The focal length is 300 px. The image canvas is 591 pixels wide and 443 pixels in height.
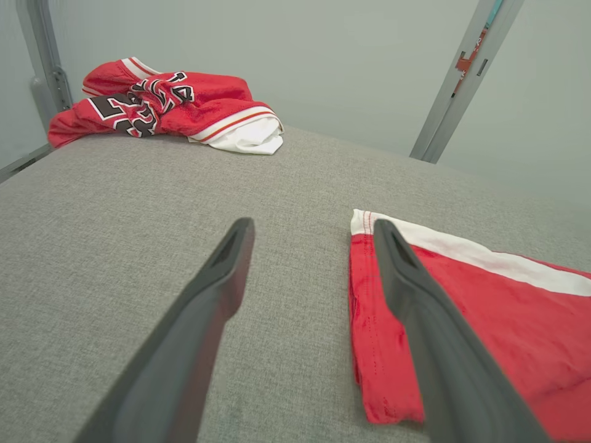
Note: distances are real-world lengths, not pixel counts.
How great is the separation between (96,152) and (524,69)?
79.1 cm

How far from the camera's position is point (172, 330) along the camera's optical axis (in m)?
0.065

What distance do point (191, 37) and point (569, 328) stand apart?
825 mm

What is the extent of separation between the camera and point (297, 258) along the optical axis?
0.254 m

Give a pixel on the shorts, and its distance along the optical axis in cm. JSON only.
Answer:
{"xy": [513, 314], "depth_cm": 22.6}

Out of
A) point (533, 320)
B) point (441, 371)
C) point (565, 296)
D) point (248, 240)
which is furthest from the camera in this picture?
point (565, 296)

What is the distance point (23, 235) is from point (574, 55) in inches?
36.03

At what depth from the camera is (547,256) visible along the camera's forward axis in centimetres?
31.5

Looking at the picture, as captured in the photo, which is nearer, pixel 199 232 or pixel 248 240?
pixel 248 240

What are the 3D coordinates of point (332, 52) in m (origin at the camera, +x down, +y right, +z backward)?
(-0.375, 0.083, -0.649)

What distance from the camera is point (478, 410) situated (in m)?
0.053

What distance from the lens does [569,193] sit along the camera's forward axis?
73.6 cm

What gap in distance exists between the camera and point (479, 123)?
68.2 centimetres

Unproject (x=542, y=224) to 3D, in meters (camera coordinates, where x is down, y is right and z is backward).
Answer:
(0.005, 0.316, -0.369)

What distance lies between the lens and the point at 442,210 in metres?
0.343

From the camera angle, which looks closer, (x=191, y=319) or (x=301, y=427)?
(x=191, y=319)

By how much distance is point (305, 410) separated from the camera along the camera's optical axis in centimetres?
17.9

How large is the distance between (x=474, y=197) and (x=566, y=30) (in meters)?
0.477
